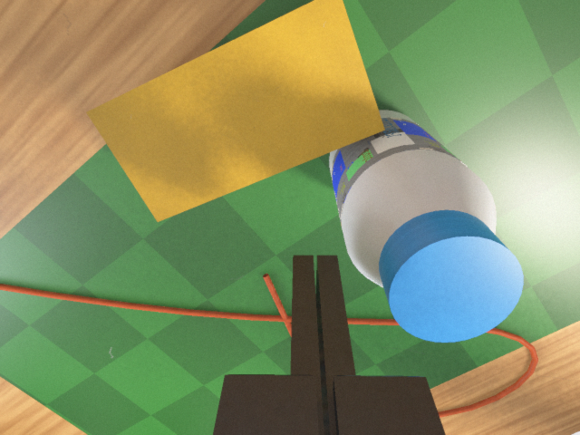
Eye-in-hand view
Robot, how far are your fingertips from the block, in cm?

6.0

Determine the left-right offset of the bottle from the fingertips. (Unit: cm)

2.4 to the right

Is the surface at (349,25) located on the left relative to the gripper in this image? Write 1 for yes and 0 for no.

0

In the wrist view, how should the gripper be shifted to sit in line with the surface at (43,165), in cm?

12.2 to the left / 0.3 up

